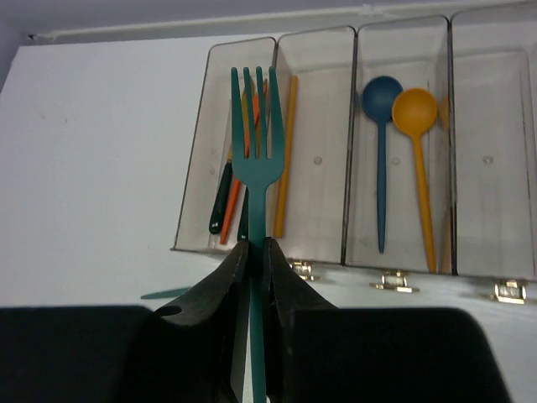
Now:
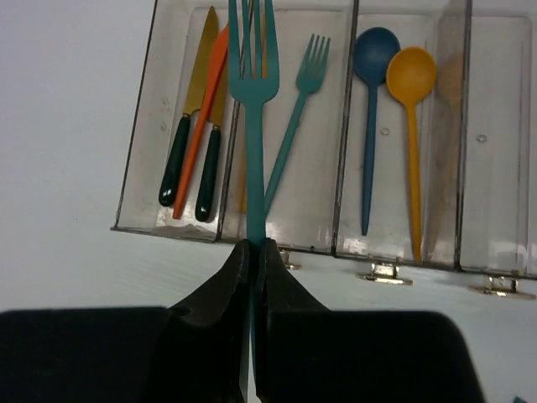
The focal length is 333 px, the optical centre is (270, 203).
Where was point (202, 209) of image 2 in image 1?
[242, 236]
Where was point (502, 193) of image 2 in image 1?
[512, 208]
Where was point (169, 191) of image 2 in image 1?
[216, 224]
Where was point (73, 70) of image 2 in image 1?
[147, 134]
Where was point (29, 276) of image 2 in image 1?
[112, 294]
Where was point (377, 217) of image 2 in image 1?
[392, 236]
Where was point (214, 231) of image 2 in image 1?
hidden
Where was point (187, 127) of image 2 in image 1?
[230, 170]
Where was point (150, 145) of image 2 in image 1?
[202, 186]
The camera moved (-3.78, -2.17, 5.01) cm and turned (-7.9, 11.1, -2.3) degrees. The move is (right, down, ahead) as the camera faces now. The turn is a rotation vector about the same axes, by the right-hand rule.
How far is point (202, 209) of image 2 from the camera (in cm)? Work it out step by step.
Same point in image 1: (242, 236)
Lens distortion: small
Corrected for the turn = (242, 236) rotated by (7.9, -11.1, 2.3) degrees = (175, 188)
Shift in x = 175 − 202 = -27 px
Pixels from centre = 175 − 270 = -95 px
Depth = (focal length × move right − pixels from centre × move ahead) ÷ shift = (333 × (-3.78) − (-95) × 5.01) ÷ (-27) = (-1258.74 − (-475.95)) ÷ (-27) = -782.79 ÷ (-27) = 29.0 cm
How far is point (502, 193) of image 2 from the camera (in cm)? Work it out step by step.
Same point in image 1: (512, 208)
Lens distortion: small
Corrected for the turn = (512, 208) rotated by (7.9, -11.1, 2.3) degrees = (426, 171)
Shift in x = 426 − 502 = -76 px
Pixels from centre = 426 − 270 = 156 px
Depth = (focal length × move right − pixels from centre × move ahead) ÷ shift = (333 × (-3.78) − 156 × 5.01) ÷ (-76) = (-1258.74 − 781.56) ÷ (-76) = -2040.3 ÷ (-76) = 26.8 cm
